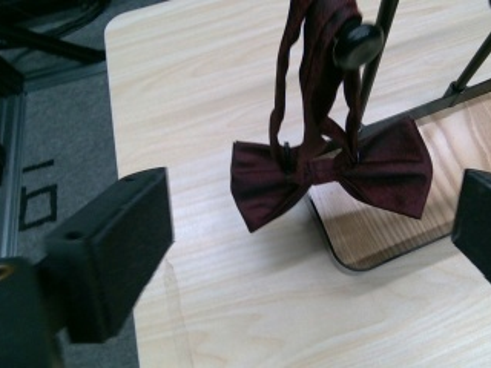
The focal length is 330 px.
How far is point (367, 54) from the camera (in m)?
0.086
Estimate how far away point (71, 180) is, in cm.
98.6
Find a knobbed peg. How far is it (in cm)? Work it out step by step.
Location: (361, 37)
Opposite edges: (336, 41), (378, 52)
Apparent size = √((378 − 336)² + (52 − 41)²) = 43 px
Physical size ≈ 1.1 cm
Distance = focal length × physical size / apparent size = 330 × 1.1 / 43 = 8.4 cm
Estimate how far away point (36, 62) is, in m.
1.170
